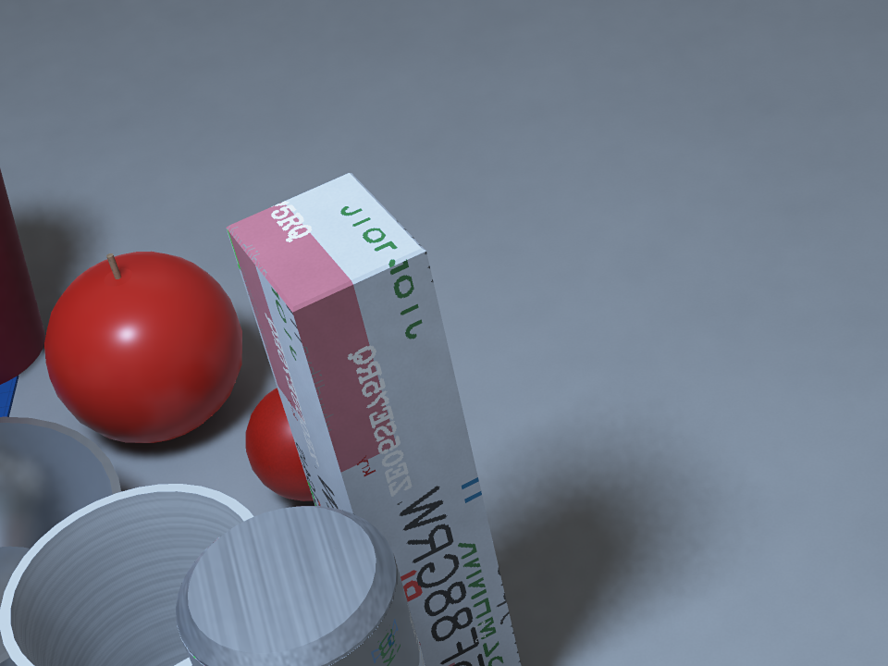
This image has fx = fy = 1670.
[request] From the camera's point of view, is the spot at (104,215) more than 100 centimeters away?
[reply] Nope.
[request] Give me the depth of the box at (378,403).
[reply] I'd estimate 42.4 centimeters.
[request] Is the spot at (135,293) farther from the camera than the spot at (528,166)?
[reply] Nope.
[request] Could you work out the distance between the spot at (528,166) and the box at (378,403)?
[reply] About 33.3 centimeters.
